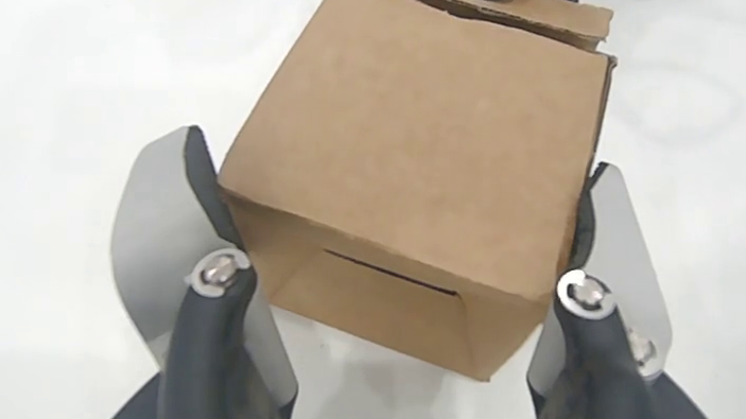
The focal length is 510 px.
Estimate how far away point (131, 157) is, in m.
0.200
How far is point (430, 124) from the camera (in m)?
0.121
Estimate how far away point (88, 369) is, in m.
0.159
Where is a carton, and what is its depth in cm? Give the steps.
Position in the image: (420, 116)
Edge pixels: (252, 109), (578, 206)
Size in pixels = √((578 - 252)² + (206 - 109)²) = 340 px
Real size ≈ 7.9 cm
Distance = focal length × real size / size in pixels = 510 × 7.9 / 340 = 11.8 cm
